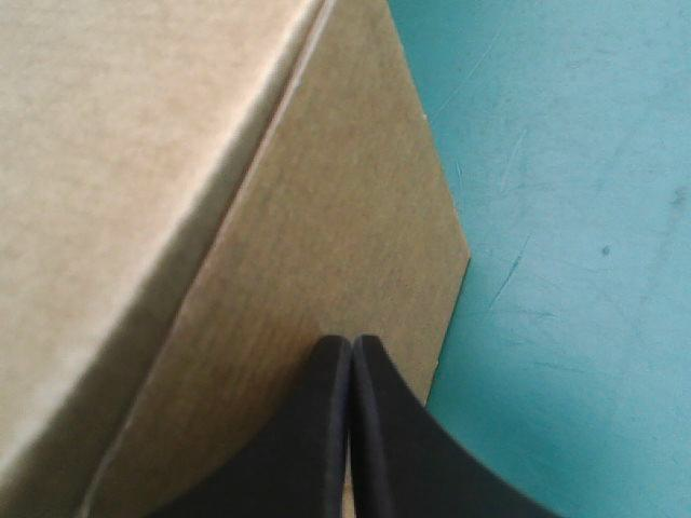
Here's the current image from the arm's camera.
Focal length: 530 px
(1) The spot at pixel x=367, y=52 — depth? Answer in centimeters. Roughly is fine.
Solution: The depth is 11cm.
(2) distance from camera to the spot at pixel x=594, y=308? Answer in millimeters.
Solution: Approximately 231mm.
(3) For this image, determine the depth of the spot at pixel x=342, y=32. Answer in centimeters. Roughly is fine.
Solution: 10cm, roughly.
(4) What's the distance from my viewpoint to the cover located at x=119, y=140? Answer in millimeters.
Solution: Looks like 85mm.
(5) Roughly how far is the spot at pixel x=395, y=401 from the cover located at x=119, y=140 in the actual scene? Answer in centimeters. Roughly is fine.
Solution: It's about 6cm.
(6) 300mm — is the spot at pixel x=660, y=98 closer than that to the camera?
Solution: Yes
